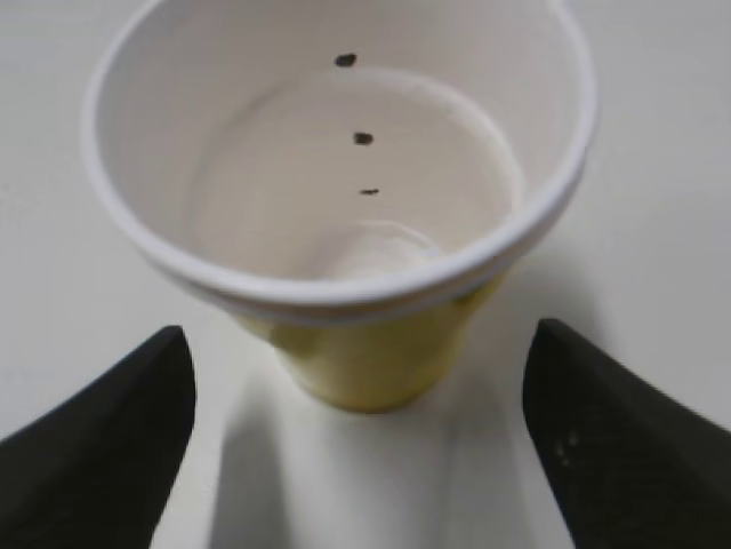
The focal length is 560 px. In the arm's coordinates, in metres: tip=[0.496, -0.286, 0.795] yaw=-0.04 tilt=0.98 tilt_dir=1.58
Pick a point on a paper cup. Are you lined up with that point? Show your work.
Paper cup: at (334, 166)
Where the gripper would land, going straight down: (364, 382)
Error right in the image ~ -0.005 m
Error up in the image ~ 0.047 m
Image right, in the arm's axes = (cos(yaw), sin(yaw)) = (cos(-0.04), sin(-0.04)) = (0.999, -0.040)
Image up, in the arm's axes = (-sin(yaw), cos(yaw)) = (0.040, 0.999)
Move = error right * image right + error up * image up = -0.005 * (0.999, -0.040) + 0.047 * (0.040, 0.999) = (-0.003, 0.047) m
New position = tip + move = (0.496, -0.286) + (-0.003, 0.047) = (0.493, -0.239) m
Distance to move = sqrt((-0.003)**2 + 0.047**2) = 0.047 m
Lined up (within 0.02 m)? 0.047 >= 0.02, so no
